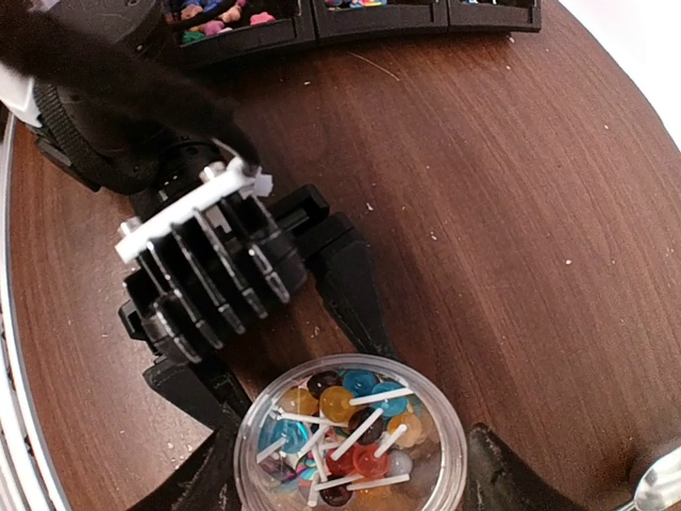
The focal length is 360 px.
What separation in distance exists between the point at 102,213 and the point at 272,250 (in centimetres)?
20.3

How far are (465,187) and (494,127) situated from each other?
0.236 ft

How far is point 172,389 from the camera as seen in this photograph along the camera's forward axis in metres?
0.122

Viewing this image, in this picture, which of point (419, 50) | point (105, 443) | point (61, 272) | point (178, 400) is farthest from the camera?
point (419, 50)

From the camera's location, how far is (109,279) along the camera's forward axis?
21.2 centimetres

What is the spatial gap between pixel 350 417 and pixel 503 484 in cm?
8.1

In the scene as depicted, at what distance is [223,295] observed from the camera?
0.339 feet

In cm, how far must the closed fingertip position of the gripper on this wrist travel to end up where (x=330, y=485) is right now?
5.0

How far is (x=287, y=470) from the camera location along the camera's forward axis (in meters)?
0.126

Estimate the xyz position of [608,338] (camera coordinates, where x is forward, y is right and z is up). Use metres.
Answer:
(0.225, 0.205, -0.066)

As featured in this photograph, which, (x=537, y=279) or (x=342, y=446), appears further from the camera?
(x=537, y=279)

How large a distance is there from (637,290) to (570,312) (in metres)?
0.087

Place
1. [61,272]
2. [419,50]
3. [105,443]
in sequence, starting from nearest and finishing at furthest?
[105,443]
[61,272]
[419,50]

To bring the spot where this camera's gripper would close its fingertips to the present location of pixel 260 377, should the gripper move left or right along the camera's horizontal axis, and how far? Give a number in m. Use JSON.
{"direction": "left", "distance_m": 0.052}

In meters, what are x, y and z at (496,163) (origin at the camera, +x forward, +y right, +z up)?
(0.262, 0.119, 0.071)

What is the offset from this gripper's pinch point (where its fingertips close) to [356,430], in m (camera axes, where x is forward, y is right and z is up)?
(0.037, 0.003, -0.015)

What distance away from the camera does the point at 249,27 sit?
0.764 feet

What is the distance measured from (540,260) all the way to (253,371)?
211mm

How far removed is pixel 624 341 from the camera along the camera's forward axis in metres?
0.225

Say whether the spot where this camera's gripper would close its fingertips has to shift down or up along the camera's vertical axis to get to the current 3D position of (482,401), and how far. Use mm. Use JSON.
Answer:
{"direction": "down", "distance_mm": 41}

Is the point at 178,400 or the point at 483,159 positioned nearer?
the point at 178,400

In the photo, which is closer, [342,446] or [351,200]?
[342,446]

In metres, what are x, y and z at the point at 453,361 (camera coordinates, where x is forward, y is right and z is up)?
(0.214, 0.068, -0.068)

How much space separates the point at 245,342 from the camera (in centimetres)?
20.8

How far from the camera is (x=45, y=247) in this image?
8.43 inches

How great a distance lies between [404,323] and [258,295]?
0.439 ft

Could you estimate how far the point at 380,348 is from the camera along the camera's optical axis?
146 millimetres
